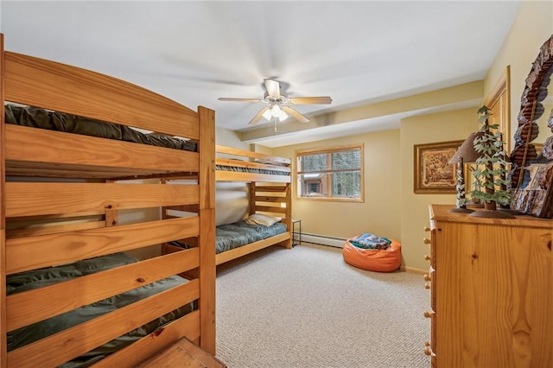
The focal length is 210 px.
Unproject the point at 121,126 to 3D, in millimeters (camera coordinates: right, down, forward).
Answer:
(-713, -264, 977)

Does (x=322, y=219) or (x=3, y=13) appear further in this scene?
(x=322, y=219)

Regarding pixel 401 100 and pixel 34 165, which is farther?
pixel 401 100

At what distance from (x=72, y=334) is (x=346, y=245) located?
325cm

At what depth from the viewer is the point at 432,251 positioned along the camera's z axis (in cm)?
97

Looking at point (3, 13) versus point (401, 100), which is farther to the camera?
point (401, 100)

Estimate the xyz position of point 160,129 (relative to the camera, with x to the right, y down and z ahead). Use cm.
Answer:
(-59, -28, 109)

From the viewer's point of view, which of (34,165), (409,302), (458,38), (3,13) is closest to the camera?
(34,165)

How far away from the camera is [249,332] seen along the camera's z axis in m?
1.81

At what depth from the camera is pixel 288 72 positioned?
7.06 feet

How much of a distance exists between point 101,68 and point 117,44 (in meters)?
0.55

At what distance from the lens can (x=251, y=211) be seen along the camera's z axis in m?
4.71

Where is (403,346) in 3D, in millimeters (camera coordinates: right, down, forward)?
(968, 1246, 1624)

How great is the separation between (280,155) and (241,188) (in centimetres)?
130

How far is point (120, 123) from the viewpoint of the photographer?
0.94 meters

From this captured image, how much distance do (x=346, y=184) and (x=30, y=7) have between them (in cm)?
435

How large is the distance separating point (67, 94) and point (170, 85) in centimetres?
189

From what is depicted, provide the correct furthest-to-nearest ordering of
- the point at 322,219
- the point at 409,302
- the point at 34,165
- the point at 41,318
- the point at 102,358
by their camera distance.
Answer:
the point at 322,219, the point at 409,302, the point at 34,165, the point at 102,358, the point at 41,318

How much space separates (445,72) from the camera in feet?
7.13

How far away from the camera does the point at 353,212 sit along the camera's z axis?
4.12 metres

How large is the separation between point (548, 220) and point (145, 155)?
1.67 meters

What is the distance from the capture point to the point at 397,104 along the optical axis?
282cm

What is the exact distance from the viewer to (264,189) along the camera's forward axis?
15.4ft
